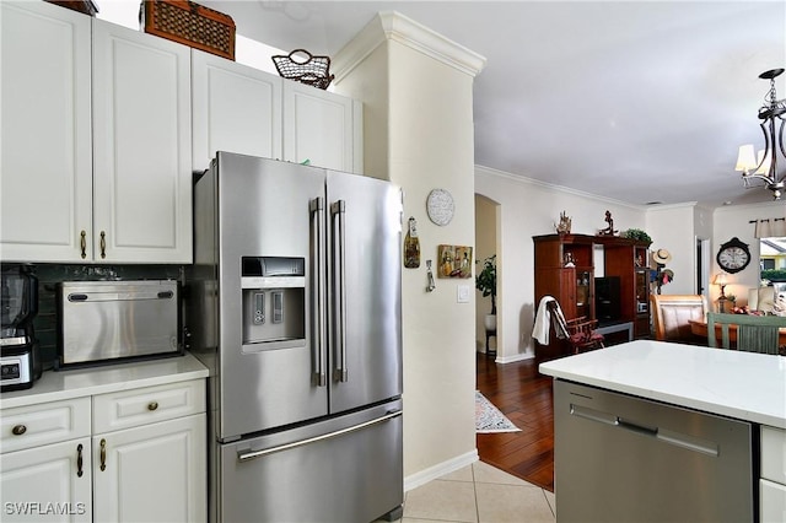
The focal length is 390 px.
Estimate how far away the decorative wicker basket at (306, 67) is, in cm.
224.0
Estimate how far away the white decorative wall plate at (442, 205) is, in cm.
242.4
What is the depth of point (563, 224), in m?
5.613
